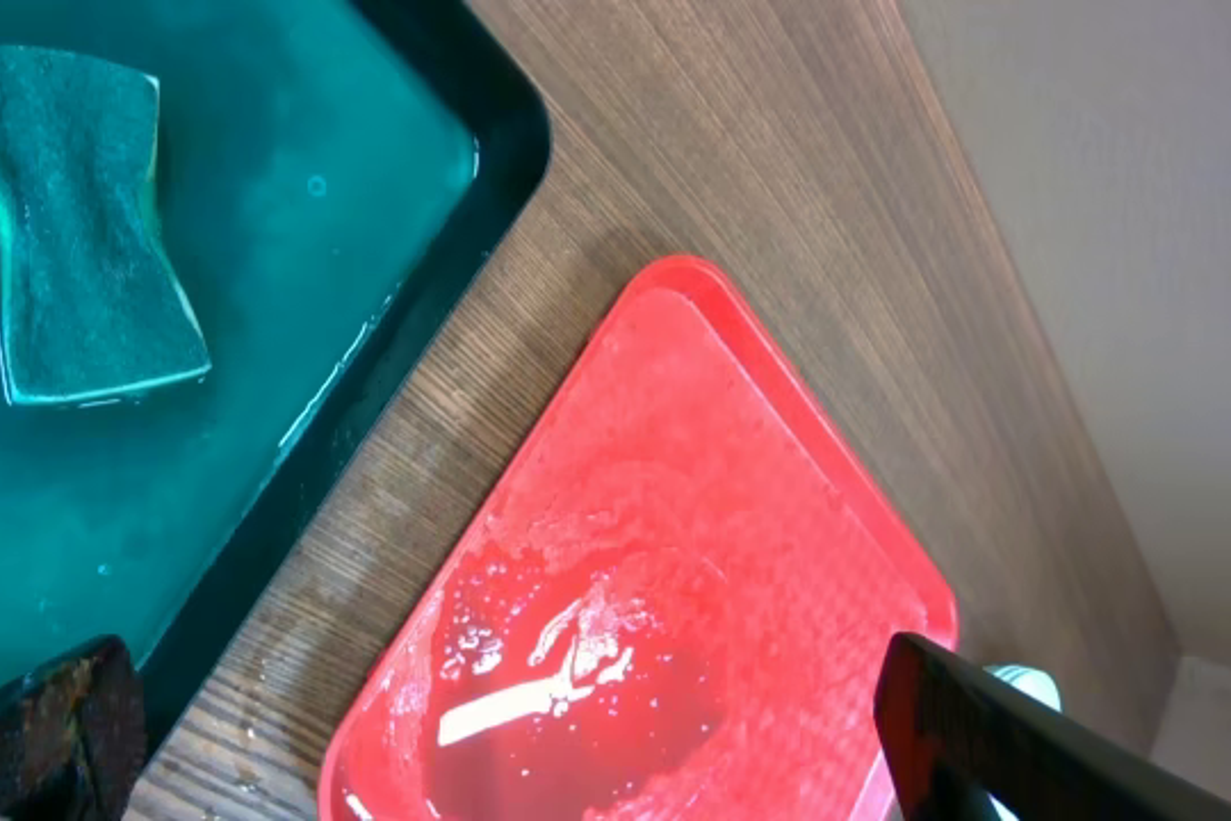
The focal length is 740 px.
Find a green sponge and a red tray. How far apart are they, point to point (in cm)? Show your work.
Green sponge: at (49, 112), depth ≈ 18.7 cm
Red tray: at (628, 671), depth ≈ 36.2 cm
Gap in the image plane ≈ 26.8 cm
Depth gap = 36.2 − 18.7 = 17.5 cm
Straight-line distance = √(gap in the image plane² + depth gap²) = √(26.8² + 17.5²) = 32.0 cm
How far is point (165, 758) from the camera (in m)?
0.249
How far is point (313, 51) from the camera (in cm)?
24.9
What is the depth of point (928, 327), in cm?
49.1
